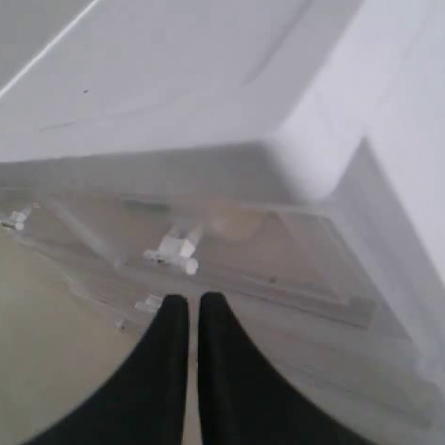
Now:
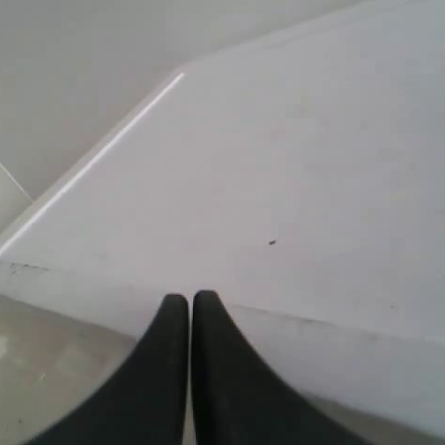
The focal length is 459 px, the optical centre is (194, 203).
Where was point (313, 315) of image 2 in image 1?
[75, 121]
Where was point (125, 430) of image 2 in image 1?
on the gripper
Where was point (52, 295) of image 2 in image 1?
out of view
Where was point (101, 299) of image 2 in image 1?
out of view
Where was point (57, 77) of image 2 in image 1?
[13, 14]
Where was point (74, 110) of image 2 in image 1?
[34, 45]
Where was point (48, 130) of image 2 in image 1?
[19, 67]
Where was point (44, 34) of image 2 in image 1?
out of view
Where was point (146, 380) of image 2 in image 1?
on the gripper
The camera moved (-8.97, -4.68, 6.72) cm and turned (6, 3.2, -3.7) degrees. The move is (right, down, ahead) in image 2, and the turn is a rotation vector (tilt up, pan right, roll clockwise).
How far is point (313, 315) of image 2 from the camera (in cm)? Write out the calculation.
In image 1: (75, 121)
Lens distortion: small
With the camera's turn undone = (75, 121) rotated by (-6, -3.2, 3.7) degrees = (53, 161)
Parallax in x = 53 − 313 = -260 px
Pixels from centre = 53 − 194 = -141 px
Depth = (focal length × move right − pixels from centre × move ahead) ÷ parallax = (459 × (-8.97) − (-141) × 6.72) ÷ (-260) = (-4117.23 − (-947.52)) ÷ (-260) = -3169.71 ÷ (-260) = 12.2 cm
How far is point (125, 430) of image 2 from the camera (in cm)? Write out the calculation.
In image 1: it moves with the camera, so can't triangulate
Depth ≈ 6.2 cm
